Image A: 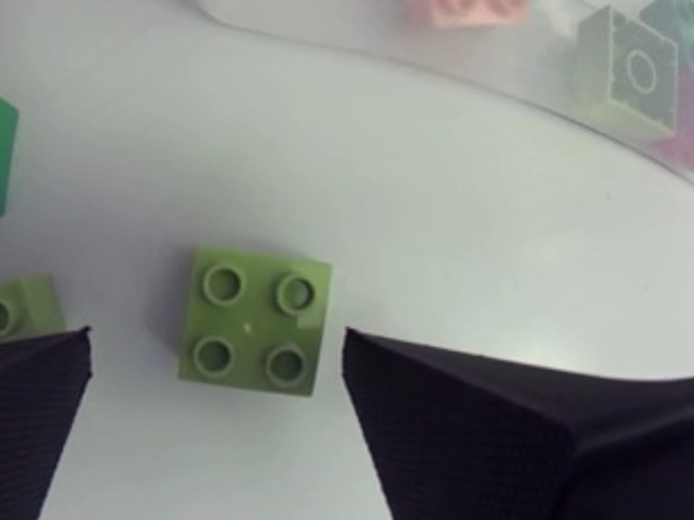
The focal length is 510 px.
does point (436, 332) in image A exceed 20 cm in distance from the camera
No
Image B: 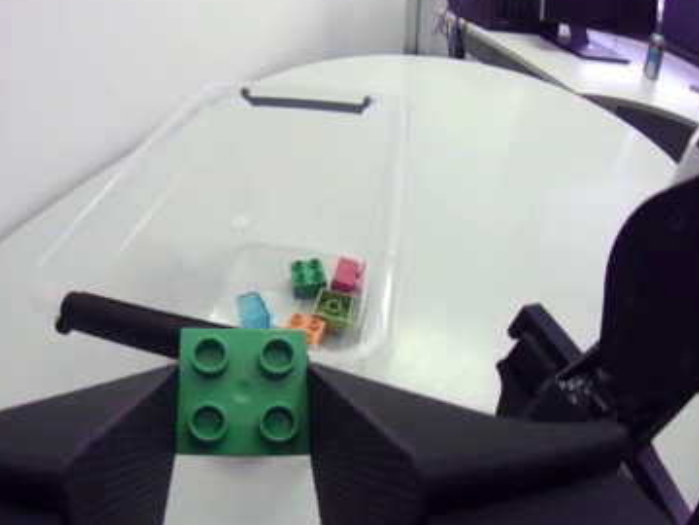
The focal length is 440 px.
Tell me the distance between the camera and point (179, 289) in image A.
12.8 cm
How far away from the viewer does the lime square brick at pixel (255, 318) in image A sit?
11.3 cm
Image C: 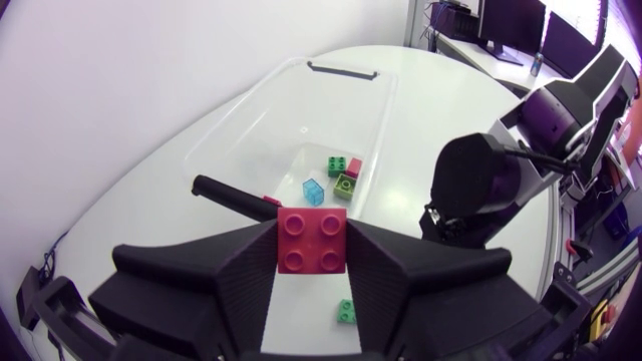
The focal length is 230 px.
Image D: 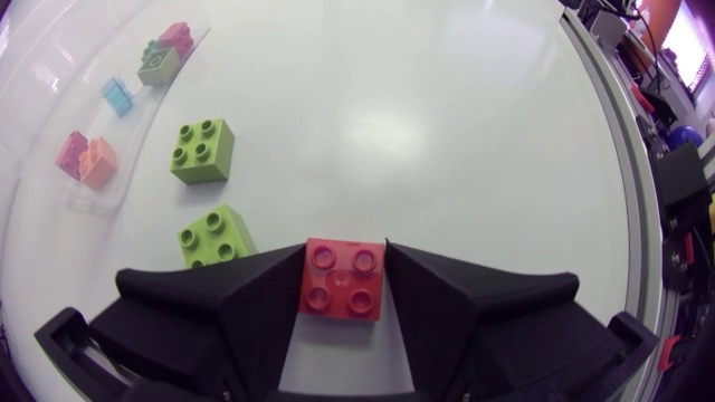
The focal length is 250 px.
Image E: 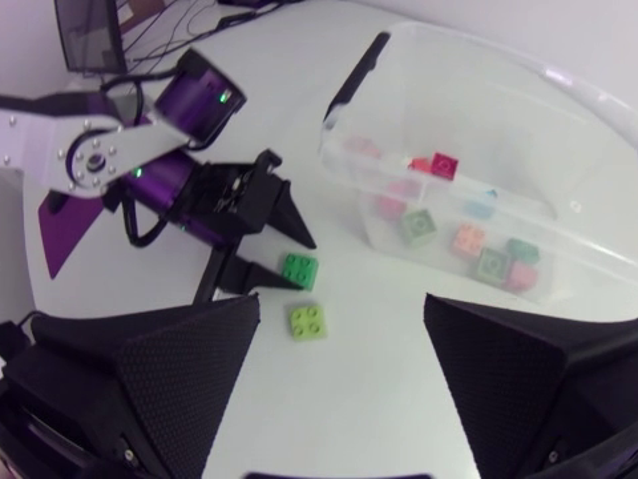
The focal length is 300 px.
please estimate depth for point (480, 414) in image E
6.4 cm
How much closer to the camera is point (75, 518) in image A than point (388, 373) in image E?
15.3 cm
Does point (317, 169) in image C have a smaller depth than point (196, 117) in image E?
No
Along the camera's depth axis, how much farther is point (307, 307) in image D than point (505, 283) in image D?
4.3 cm
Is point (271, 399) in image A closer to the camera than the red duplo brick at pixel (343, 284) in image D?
No
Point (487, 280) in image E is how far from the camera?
27.8 cm
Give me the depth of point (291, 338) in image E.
30.3 cm
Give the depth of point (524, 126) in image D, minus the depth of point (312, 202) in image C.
-22.4 cm
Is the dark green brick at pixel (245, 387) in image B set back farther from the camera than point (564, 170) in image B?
No
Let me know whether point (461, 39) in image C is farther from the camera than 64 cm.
Yes
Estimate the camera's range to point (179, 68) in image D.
18.8 cm
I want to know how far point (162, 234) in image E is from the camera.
38.3 cm
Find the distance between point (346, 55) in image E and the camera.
48.9 cm
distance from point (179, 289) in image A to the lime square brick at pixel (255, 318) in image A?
2.8 cm
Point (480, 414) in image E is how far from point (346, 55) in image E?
57.9 cm
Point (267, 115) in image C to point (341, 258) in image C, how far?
27.5 cm
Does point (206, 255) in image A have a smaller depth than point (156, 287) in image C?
No
